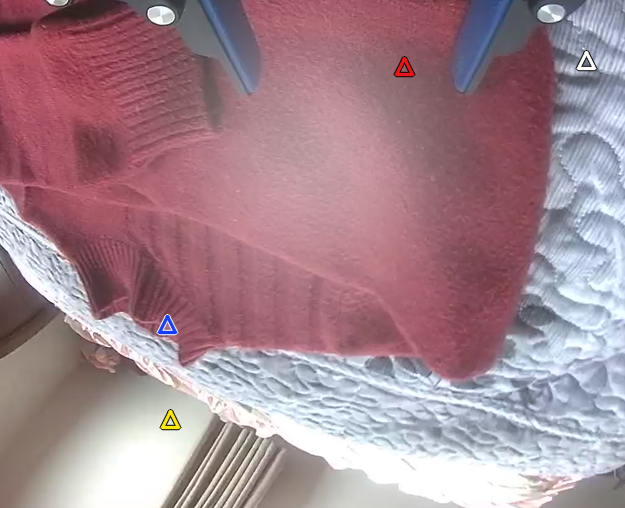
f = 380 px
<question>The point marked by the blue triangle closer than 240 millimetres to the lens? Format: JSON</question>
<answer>{"estimate": false}</answer>
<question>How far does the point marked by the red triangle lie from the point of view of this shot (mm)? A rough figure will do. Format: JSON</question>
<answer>{"estimate_mm": 114}</answer>
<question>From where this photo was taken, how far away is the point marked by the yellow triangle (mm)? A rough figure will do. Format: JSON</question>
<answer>{"estimate_mm": 1605}</answer>
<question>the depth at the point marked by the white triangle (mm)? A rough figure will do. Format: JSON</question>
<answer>{"estimate_mm": 90}</answer>
